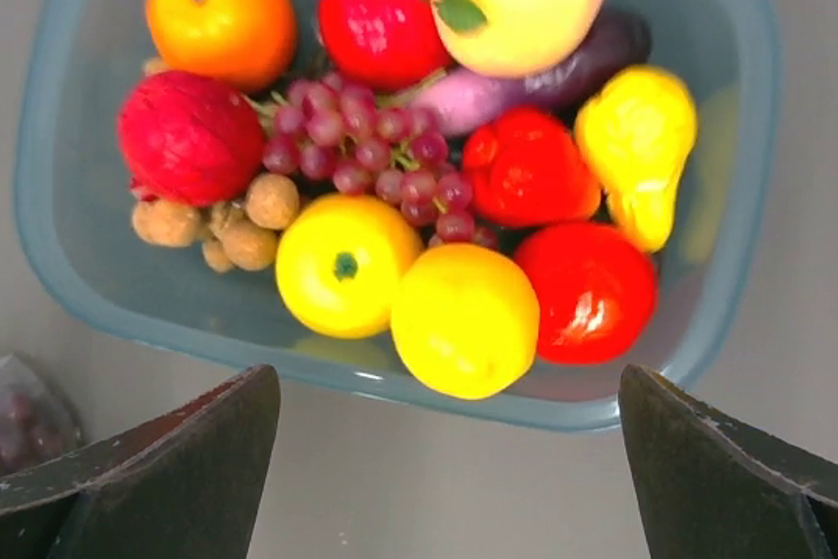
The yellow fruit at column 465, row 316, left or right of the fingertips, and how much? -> Roughly 0.005m right.
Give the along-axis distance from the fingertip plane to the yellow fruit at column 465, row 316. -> About 0.077m along the axis.
